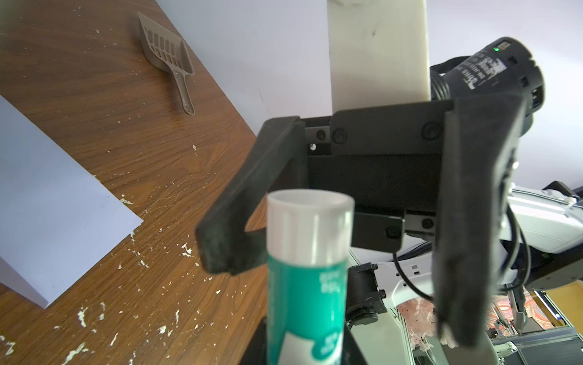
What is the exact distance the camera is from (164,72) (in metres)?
0.43

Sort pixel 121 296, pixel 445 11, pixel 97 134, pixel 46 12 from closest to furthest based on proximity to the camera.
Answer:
pixel 121 296 → pixel 97 134 → pixel 46 12 → pixel 445 11

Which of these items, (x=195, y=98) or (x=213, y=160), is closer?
(x=213, y=160)

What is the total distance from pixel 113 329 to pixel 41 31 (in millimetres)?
338

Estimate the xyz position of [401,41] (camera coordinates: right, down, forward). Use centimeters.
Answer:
(5.0, -5.9, 10.2)

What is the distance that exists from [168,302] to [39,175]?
17.2 centimetres

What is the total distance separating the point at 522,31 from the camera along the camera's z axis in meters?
0.44

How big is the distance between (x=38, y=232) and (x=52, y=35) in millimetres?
245

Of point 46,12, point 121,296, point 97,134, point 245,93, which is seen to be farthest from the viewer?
point 245,93

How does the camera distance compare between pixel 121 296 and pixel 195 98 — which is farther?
pixel 195 98

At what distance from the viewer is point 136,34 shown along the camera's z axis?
0.42m

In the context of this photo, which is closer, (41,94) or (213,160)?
(41,94)

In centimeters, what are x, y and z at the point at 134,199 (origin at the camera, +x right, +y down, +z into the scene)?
(-19.1, 2.0, 28.2)

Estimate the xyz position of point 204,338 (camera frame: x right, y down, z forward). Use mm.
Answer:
(-104, 175, 267)

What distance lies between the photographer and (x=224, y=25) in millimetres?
545

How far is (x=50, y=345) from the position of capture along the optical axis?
0.18m

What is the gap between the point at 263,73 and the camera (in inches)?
22.35

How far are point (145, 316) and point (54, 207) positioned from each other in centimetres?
13.0

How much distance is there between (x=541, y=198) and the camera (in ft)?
0.86

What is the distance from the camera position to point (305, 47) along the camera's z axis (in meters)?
0.53

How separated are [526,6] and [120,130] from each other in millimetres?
722

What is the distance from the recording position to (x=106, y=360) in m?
0.20

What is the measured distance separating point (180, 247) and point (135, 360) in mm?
116
